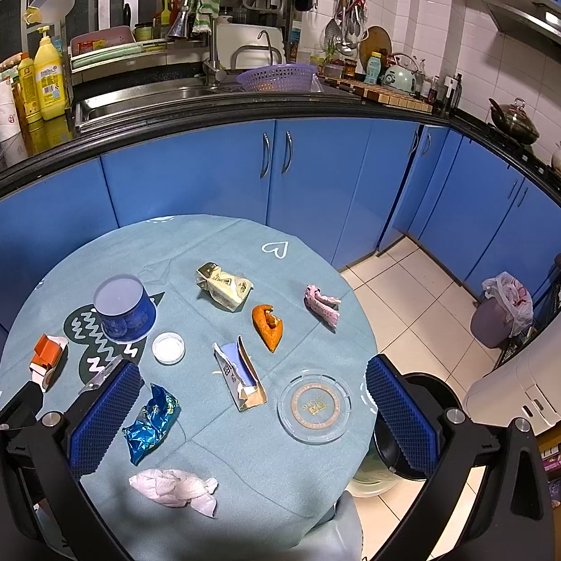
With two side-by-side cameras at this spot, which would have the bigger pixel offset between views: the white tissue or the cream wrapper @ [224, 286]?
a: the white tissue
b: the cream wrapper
a
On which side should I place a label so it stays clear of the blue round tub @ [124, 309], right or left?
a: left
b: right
b
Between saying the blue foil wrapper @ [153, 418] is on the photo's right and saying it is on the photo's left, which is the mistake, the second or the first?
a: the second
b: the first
b
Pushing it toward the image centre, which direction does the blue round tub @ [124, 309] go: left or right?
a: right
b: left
a
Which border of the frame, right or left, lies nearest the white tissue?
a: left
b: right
a
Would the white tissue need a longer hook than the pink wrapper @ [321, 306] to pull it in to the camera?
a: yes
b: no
b
